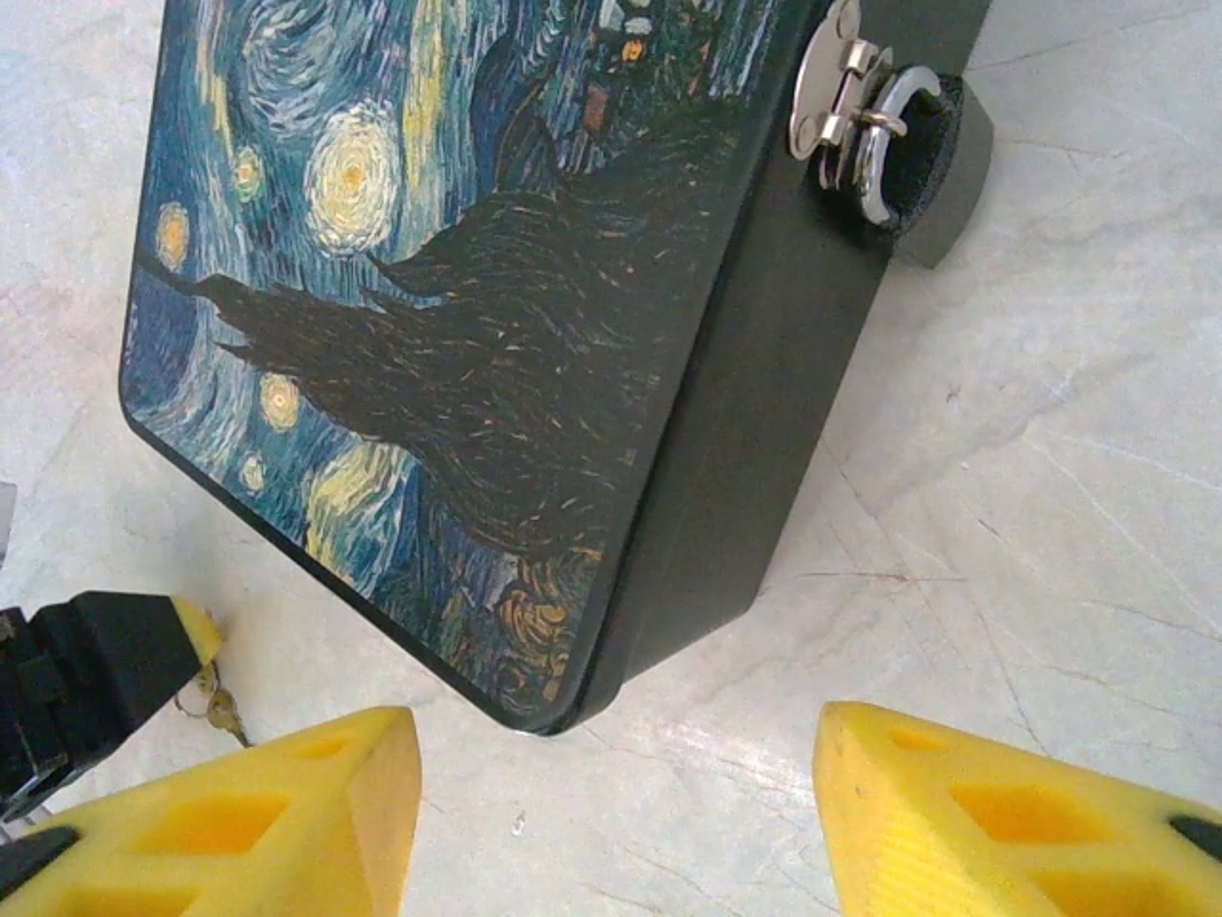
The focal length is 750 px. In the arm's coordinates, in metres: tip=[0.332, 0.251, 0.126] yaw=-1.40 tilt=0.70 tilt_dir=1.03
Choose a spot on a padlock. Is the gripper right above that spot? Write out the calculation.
Padlock: at (913, 149)
Spot straight below the gripper: (857, 590)
Error right in the picture ≈ 0.023 m
Error up in the picture ≈ 0.091 m
Picture right, in the arm's axes = (cos(yaw), sin(yaw)) = (cos(-1.40), sin(-1.40)) = (0.170, -0.985)
Picture up, in the arm's axes = (-sin(yaw), cos(yaw)) = (0.985, 0.170)
Move = error right × picture right + error up × picture up = 0.023 × (0.170, -0.985) + 0.091 × (0.985, 0.170) = (0.094, -0.007) m
Target = tip + move = (0.332, 0.251) + (0.094, -0.007) = (0.426, 0.244) m
Distance to move = √(0.094² + (-0.007)²) = 0.094 m
Lined up (within 0.02 m)? 0.094 ≥ 0.02, so no
